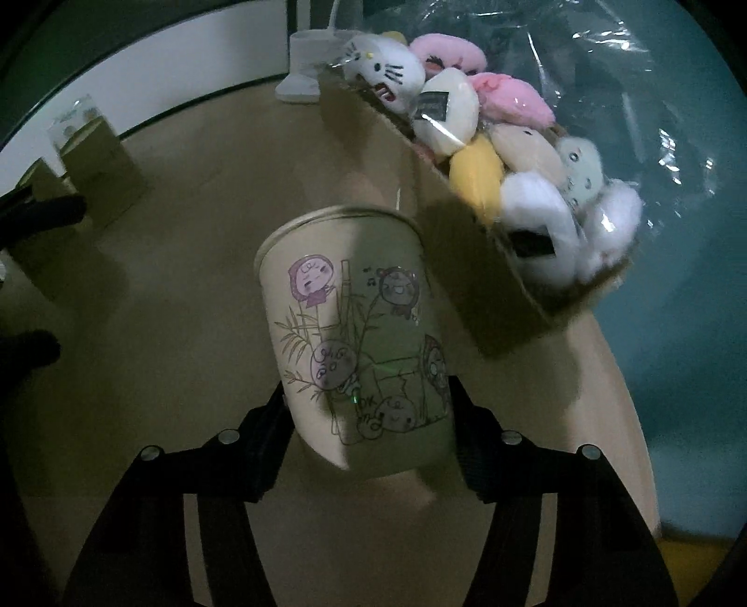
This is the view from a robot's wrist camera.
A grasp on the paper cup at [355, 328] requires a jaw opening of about 5 cm.
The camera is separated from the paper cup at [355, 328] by 8 cm.
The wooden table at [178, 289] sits 15 cm from the camera.
